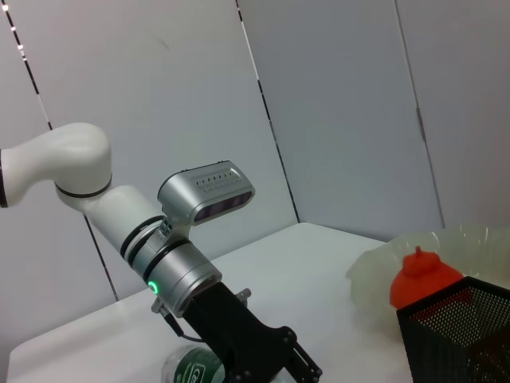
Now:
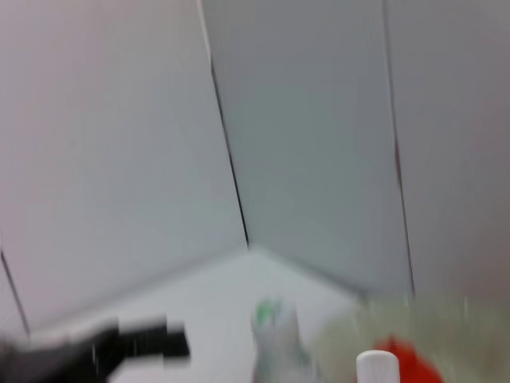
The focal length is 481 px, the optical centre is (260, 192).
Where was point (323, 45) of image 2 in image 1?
[350, 40]
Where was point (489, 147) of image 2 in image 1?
[493, 101]
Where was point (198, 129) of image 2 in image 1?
[249, 130]
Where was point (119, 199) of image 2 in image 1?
hidden
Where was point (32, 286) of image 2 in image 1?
[120, 271]
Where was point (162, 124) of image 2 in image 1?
[219, 128]
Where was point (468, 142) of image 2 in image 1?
[476, 100]
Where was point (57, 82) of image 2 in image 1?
[132, 98]
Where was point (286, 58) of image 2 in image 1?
[320, 56]
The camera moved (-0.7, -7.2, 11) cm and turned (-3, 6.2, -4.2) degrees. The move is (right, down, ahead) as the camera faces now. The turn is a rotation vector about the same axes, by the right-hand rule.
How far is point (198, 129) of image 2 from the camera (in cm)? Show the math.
In image 1: (249, 130)
Lens distortion: small
Corrected for the turn = (249, 130) rotated by (3, -6.2, 4.2) degrees = (202, 101)
Parallax in y = 101 - 129 = -28 px
Pixels from centre = 101 - 192 = -91 px
Depth = (focal length * move down - pixels from centre * move ahead) / parallax = (481 * (-7.2) - (-91) * 11) / (-28) = (-3463.2 - (-1001)) / (-28) = -2462.2 / (-28) = 87.9 cm
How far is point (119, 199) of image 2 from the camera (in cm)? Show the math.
In image 1: hidden, so can't triangulate
Estimated depth ~ 82.0 cm
